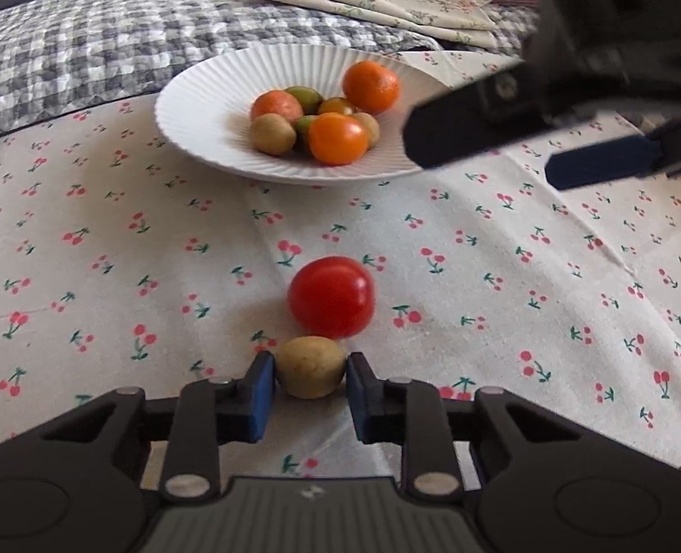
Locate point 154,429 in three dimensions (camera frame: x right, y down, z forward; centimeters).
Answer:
(-4.4, 3.8, 9.1)

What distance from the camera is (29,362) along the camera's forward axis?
6.22 inches

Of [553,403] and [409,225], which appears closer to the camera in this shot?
[553,403]

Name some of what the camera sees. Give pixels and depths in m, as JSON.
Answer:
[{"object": "white ribbed plate", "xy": [204, 119], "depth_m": 0.258}, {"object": "worktop", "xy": [90, 278], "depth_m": 0.195}, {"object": "table", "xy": [33, 278], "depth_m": 0.190}, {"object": "round red tomato", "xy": [331, 296], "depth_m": 0.173}, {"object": "grey checked quilt", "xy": [62, 46], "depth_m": 0.297}, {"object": "small brown oval kiwi-like fruit", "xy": [311, 366], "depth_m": 0.144}]

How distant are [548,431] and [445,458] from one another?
27 millimetres

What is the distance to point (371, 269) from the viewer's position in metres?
0.218

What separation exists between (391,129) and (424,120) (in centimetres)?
20.0

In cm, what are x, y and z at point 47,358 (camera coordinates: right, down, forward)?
(-13.7, 4.0, 16.2)

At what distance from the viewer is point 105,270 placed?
200mm

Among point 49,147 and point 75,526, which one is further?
point 49,147

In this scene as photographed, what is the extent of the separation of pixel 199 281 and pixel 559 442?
0.575ft

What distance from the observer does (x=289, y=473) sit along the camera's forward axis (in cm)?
14.4

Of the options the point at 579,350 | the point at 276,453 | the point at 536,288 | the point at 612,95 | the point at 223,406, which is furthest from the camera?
the point at 536,288

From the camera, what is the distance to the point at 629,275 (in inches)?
9.15

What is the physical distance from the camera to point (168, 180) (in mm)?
250

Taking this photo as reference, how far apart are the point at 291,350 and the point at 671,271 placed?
0.906ft

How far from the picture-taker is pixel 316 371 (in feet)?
0.474

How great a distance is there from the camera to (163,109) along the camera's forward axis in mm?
237
